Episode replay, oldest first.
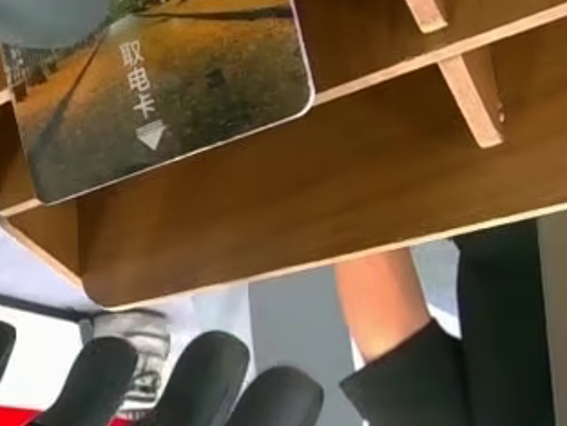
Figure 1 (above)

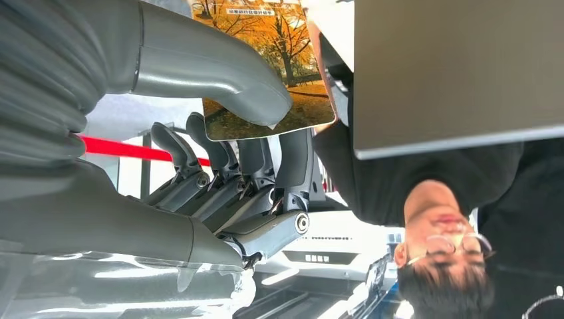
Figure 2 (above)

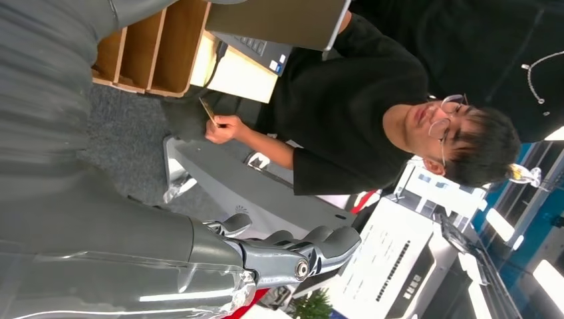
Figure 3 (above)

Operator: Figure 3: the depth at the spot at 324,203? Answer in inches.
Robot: 50.1 inches.
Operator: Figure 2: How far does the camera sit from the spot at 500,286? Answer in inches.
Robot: 29.3 inches, roughly.
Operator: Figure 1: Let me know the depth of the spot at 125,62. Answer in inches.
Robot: Roughly 4.7 inches.
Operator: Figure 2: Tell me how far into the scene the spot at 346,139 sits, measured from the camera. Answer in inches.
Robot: I'd estimate 31.0 inches.
